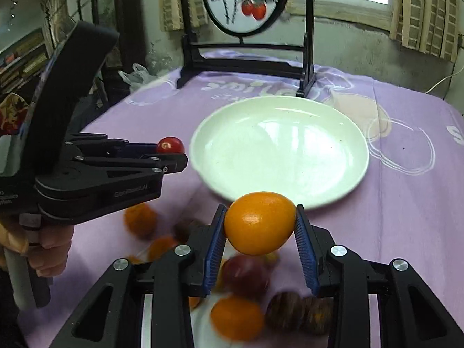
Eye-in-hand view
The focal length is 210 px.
After swapping the positions of the red cherry tomato seen at (171,145) and the small orange fruit seen at (259,223) in an editor, which side of the red cherry tomato seen at (171,145) is the small orange fruit seen at (259,223) on, right or left?
1) left
2) right
1)
If the arm must stay on the far side of the small orange fruit seen at (259,223) from the red cherry tomato seen at (171,145), which side of the small orange fruit seen at (259,223) should it be on, left or right?
1) right
2) left
1)
In 'the red cherry tomato seen at (171,145) is ___ the camera than the small orange fruit seen at (259,223)', which phrase, farther from or closer to, would make the sentence wrong?
1) farther from
2) closer to
2)
Reading the photo row by row from the bottom, which of the small orange fruit seen at (259,223) or the red cherry tomato seen at (171,145) would you reach first?
1) the small orange fruit
2) the red cherry tomato
1)
Turn the image a quarter turn anticlockwise: which of the red cherry tomato seen at (171,145) or the small orange fruit seen at (259,223) is then nearer the left-hand edge?
1) the small orange fruit
2) the red cherry tomato
2)
